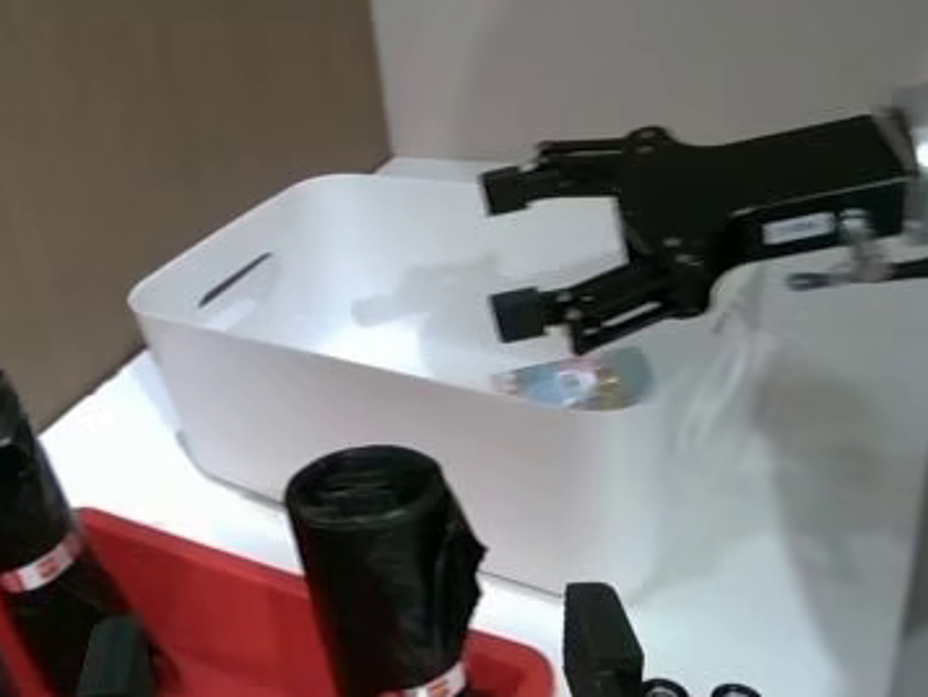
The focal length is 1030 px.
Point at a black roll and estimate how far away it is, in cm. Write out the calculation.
Position in the image: (388, 544)
Edge pixels: (328, 659), (469, 623)
Apparent span = √((469 − 328)² + (659 − 623)²) = 146 px
Physical span ≈ 4.5 cm
Distance from the camera = focal length × physical span ÷ apparent span = 1030 × 4.5 ÷ 146 = 31.7 cm
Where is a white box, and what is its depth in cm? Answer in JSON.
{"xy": [323, 326], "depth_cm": 69.4}
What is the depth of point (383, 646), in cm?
30.8
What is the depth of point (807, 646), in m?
0.433
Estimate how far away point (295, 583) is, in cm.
40.8
